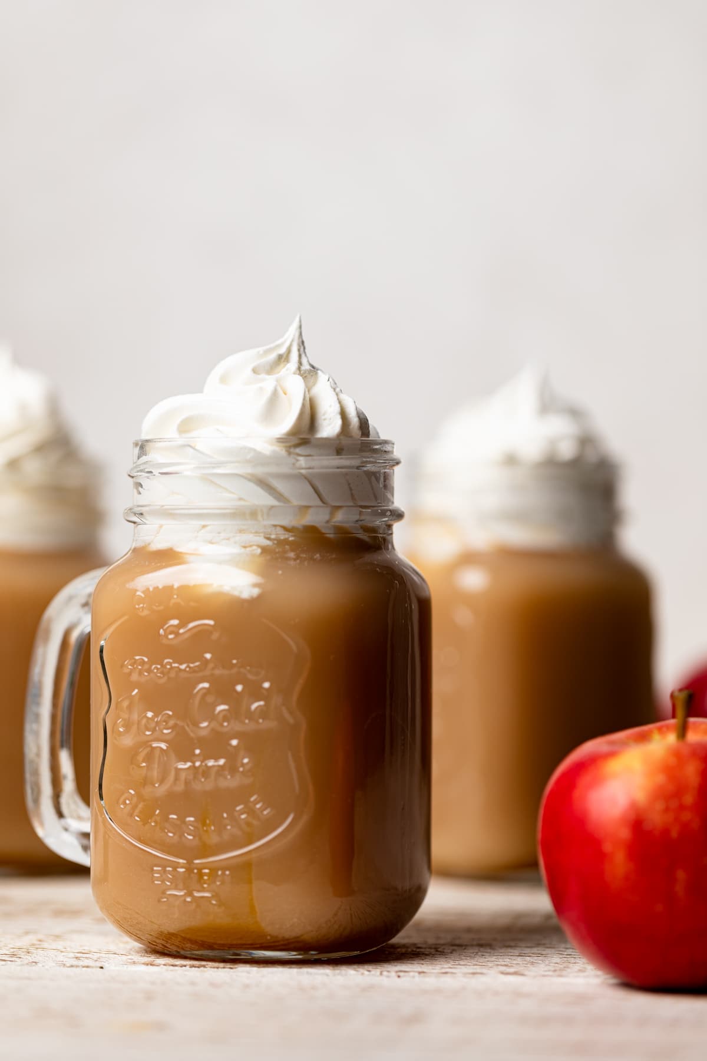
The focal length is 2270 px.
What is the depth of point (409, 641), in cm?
57.6
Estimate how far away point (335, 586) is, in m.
0.560
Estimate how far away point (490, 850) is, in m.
0.718
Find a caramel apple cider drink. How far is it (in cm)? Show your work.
Location: (251, 680)
Opposite edges: (246, 956), (262, 351)
Apparent span = √((262 − 246)² + (956 − 351)²) = 605 px
True span ≈ 15.0 cm
Depth = focal length × true span ÷ apparent span = 2270 × 15.0 ÷ 605 = 56.3 cm
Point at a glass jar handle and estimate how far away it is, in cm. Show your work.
Location: (58, 722)
Opposite edges: (52, 850), (69, 583)
Apparent span = √((69 − 52)² + (850 − 583)²) = 268 px
True span ≈ 7.3 cm
Depth = focal length × true span ÷ apparent span = 2270 × 7.3 ÷ 268 = 61.8 cm
